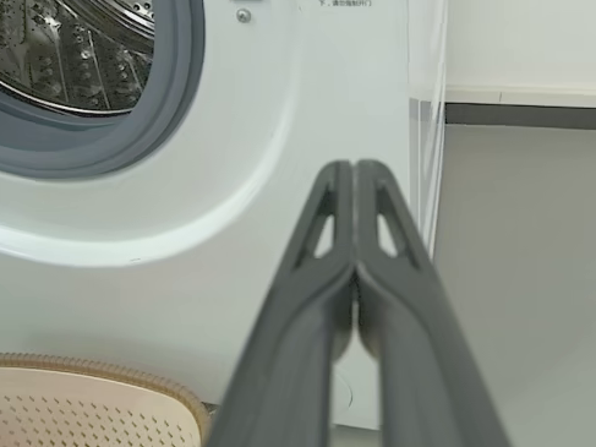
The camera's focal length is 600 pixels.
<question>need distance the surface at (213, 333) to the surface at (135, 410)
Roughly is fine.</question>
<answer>0.10 metres.</answer>
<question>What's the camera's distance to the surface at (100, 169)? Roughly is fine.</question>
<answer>0.49 metres.</answer>
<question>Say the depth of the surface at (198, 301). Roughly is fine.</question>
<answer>0.54 metres.</answer>
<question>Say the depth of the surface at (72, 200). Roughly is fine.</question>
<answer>0.53 metres.</answer>
